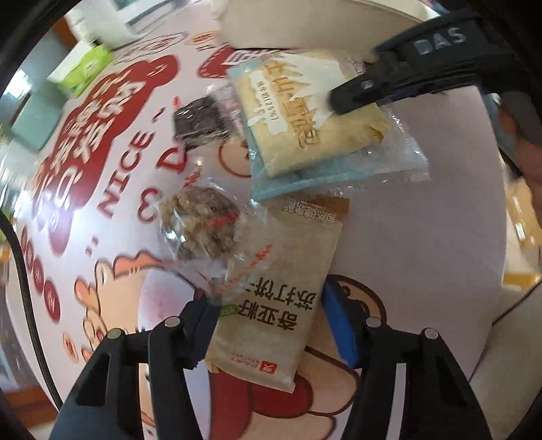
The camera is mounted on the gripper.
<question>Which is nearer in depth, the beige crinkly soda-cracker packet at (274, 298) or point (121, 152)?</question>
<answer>The beige crinkly soda-cracker packet at (274, 298) is nearer.</answer>
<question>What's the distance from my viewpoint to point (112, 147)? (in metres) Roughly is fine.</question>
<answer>I'd say 0.18 metres.</answer>
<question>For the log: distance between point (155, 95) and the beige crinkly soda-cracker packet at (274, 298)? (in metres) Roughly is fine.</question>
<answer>Approximately 0.26 metres.</answer>
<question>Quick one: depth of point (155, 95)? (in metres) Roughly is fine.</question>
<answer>It's about 0.19 metres away.</answer>
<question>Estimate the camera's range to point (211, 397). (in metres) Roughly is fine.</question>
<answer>Point (211, 397) sits about 0.12 metres away.</answer>
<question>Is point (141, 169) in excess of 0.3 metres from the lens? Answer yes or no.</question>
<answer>no</answer>
